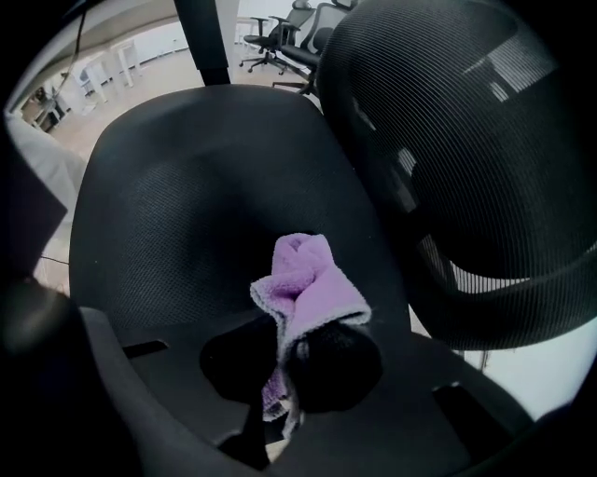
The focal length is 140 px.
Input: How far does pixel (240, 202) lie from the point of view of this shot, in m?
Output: 0.127
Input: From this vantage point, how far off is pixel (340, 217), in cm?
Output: 16.5
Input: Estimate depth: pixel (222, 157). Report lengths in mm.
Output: 130
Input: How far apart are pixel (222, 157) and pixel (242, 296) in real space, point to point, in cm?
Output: 14.2
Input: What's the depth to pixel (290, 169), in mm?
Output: 157
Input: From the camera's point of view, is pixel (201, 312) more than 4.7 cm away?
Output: Yes
